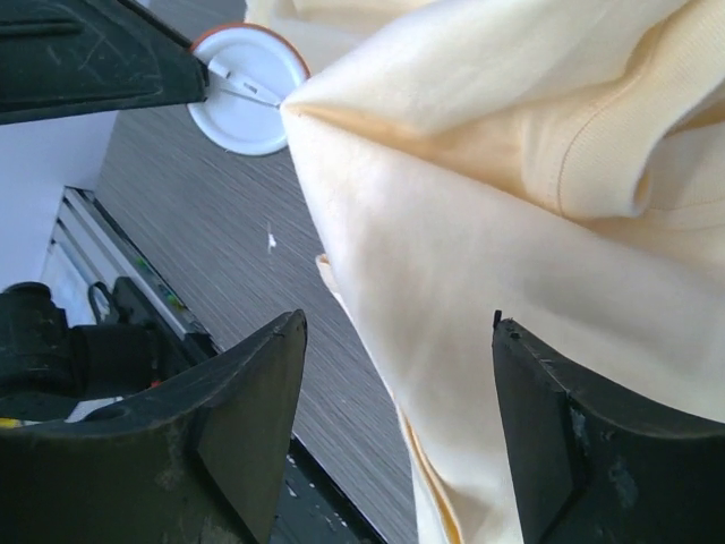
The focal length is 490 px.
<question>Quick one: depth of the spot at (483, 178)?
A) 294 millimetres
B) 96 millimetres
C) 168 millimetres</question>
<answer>C) 168 millimetres</answer>
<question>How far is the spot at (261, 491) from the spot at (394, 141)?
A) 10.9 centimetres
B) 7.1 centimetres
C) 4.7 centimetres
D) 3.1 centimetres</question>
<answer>A) 10.9 centimetres</answer>
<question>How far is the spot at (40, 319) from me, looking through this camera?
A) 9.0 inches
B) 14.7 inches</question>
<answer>B) 14.7 inches</answer>
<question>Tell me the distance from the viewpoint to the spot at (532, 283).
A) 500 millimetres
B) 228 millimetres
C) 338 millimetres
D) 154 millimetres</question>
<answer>D) 154 millimetres</answer>
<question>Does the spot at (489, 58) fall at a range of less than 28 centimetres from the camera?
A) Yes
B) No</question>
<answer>A) Yes</answer>
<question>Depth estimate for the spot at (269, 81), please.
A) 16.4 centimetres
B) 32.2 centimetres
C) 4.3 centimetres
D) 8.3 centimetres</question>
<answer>A) 16.4 centimetres</answer>
